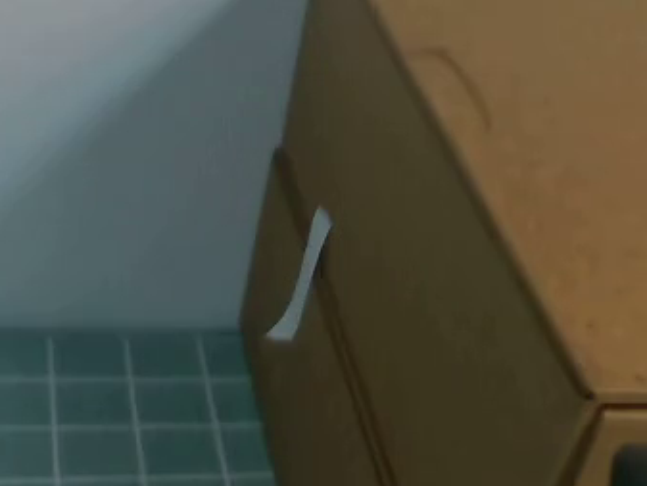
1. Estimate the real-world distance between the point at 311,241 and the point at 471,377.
It's about 202 millimeters.
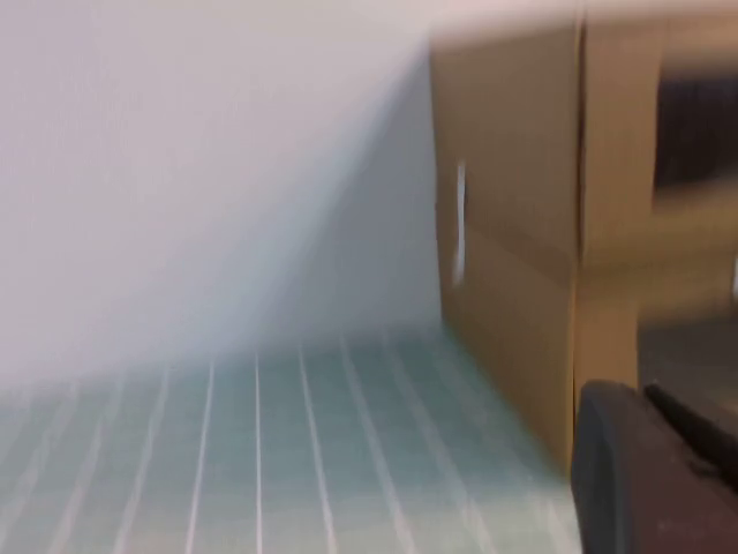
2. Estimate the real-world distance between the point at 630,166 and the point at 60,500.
It's about 454 millimeters.
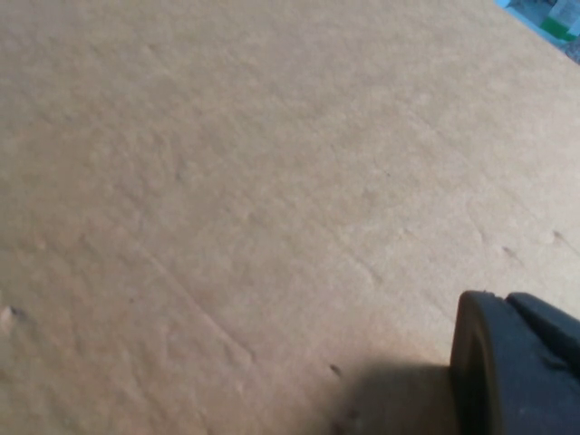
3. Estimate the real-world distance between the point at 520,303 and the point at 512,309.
It's about 5 millimeters.
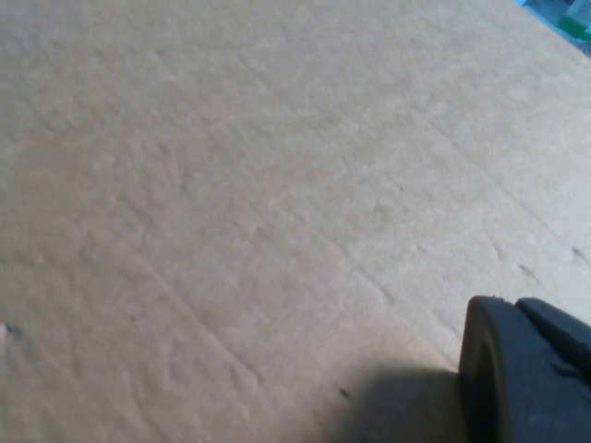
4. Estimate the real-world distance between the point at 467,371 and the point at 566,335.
It's about 22 millimeters.
